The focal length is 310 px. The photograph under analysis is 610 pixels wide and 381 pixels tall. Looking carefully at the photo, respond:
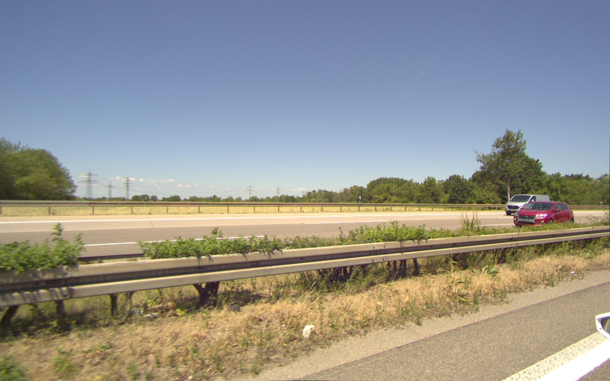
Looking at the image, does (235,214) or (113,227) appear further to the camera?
(235,214)

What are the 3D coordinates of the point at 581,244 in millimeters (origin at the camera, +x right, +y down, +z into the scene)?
(7851, 1432, 8942)

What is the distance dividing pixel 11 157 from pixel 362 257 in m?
69.4

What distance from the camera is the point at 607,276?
5.89 meters

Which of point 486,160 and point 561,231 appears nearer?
point 561,231

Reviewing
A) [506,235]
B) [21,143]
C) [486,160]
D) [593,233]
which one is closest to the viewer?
[506,235]

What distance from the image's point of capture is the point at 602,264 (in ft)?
23.1

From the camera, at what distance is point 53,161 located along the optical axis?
2964 inches

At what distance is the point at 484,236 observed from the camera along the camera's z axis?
626 centimetres

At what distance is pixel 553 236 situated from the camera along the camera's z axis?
7901 mm

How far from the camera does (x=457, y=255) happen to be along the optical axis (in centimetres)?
633

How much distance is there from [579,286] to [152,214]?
1844 cm

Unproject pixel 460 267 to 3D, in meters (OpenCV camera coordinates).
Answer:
(2.87, 1.35, 5.87)

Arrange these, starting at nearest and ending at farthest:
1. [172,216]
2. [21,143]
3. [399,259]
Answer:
[399,259], [172,216], [21,143]

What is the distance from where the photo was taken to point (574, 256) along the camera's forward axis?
7.16m

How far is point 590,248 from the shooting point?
27.9ft

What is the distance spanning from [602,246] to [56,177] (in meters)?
97.1

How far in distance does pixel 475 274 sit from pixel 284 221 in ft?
37.7

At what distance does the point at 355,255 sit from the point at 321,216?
49.1ft

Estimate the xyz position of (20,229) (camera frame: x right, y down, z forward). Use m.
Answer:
(-9.85, 1.21, 10.74)

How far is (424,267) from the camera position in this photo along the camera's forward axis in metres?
6.01

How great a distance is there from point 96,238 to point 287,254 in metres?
8.01

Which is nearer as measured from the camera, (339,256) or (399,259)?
(339,256)
